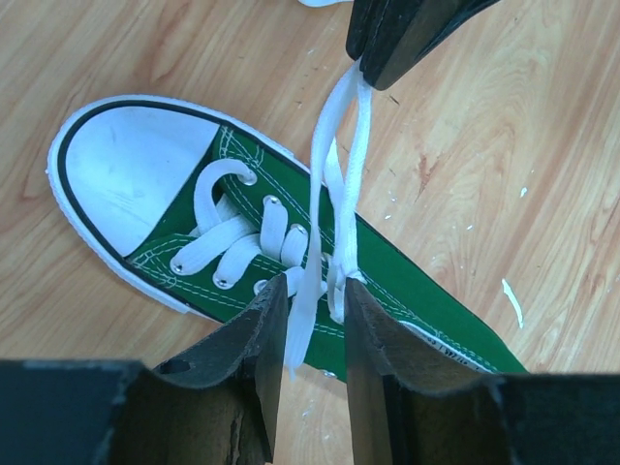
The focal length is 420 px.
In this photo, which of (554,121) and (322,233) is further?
(554,121)

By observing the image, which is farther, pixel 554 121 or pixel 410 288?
pixel 554 121

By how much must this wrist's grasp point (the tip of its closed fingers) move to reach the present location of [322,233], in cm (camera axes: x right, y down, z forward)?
(0.4, -1.8, 4.3)

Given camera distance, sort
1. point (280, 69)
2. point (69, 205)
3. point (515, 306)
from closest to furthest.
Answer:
point (69, 205), point (280, 69), point (515, 306)

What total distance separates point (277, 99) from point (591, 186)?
0.219 metres

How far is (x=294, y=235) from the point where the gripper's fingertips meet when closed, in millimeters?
34

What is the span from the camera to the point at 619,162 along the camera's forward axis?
28.6 cm

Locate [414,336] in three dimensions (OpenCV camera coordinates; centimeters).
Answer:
(2.4, 2.4, 9.5)

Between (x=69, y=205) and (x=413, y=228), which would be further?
(x=413, y=228)

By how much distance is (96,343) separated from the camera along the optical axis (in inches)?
8.06

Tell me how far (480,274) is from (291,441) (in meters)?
0.148

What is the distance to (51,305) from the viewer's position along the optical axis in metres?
0.201

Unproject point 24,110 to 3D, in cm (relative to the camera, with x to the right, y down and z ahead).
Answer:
(-13.7, -5.9, 20.4)

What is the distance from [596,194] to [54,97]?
33.1 cm

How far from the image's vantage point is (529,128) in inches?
10.63

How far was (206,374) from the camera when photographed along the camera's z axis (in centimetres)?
7.0

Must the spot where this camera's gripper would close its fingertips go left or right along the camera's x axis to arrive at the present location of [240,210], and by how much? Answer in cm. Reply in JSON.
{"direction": "left", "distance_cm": 3.1}

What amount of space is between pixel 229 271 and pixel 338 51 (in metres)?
0.149

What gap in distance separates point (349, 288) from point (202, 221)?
0.073m

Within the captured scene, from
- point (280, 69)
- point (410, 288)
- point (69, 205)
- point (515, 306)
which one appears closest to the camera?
point (69, 205)

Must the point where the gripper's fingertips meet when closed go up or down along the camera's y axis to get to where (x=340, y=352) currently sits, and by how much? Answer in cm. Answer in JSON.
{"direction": "down", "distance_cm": 3.4}

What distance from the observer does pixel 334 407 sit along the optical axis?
23.0cm

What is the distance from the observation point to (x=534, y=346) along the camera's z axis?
0.261 m

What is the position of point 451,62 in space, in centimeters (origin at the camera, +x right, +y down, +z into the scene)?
(8.9, -10.6, 26.0)

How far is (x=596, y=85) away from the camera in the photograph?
11.23 inches

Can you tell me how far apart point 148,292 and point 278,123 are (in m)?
0.111

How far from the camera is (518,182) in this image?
10.45 inches
